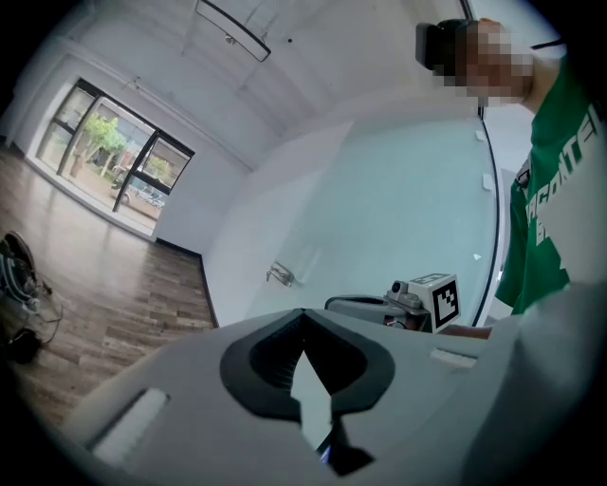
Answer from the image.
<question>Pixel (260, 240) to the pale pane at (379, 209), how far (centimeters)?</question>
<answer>98 cm</answer>
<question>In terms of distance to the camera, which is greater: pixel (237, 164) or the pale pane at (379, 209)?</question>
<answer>Pixel (237, 164).</answer>
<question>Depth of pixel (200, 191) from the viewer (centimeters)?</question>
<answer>Pixel (200, 191) sits about 224 cm away.</answer>
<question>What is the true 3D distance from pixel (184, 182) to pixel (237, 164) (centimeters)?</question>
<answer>That's roughly 106 cm.</answer>
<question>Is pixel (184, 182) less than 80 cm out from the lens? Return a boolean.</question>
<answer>false</answer>
